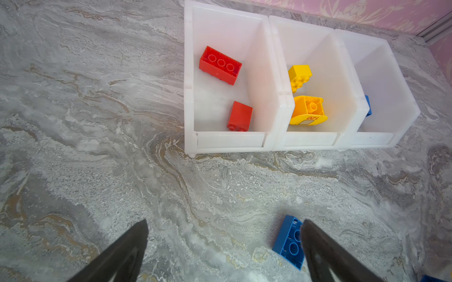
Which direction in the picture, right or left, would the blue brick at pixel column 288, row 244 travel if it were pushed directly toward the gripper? left
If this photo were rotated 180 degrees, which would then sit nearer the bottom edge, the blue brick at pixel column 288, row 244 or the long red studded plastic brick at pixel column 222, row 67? the long red studded plastic brick
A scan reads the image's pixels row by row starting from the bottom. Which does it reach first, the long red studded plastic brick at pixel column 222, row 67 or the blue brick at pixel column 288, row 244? the blue brick
